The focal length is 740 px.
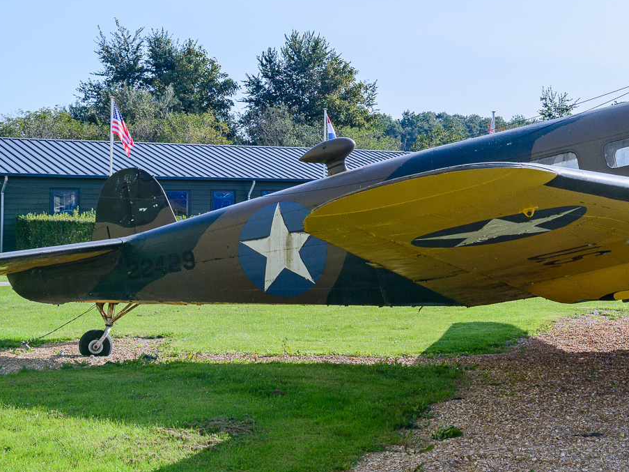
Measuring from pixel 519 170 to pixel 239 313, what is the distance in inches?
504

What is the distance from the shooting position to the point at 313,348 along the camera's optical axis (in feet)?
37.1

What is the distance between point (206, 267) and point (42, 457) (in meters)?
4.24

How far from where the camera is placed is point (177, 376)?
9402 millimetres

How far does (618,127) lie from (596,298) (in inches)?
79.1

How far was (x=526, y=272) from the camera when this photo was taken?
7144mm

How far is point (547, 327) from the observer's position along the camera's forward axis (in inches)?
505

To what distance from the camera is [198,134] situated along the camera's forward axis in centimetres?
5086

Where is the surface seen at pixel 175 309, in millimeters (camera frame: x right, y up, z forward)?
(-3122, -1660, 17923)

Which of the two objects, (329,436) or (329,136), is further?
(329,136)

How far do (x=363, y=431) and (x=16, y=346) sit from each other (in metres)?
7.48

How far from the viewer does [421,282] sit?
760 cm

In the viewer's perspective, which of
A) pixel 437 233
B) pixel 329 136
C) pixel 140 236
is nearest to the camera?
pixel 437 233

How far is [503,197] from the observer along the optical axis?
16.1ft

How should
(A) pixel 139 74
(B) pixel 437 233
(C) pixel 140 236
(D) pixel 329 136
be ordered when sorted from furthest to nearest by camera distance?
(A) pixel 139 74, (D) pixel 329 136, (C) pixel 140 236, (B) pixel 437 233

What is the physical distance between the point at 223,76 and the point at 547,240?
6323cm

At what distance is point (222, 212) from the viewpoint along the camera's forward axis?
10250mm

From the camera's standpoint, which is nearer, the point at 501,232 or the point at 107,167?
the point at 501,232

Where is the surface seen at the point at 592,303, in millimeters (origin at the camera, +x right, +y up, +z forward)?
(6585, -1628, 16843)

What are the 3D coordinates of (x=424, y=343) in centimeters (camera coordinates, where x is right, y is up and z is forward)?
(174, -168, 1157)

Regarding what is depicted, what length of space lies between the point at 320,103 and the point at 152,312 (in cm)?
4791

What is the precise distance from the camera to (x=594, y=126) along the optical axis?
812cm
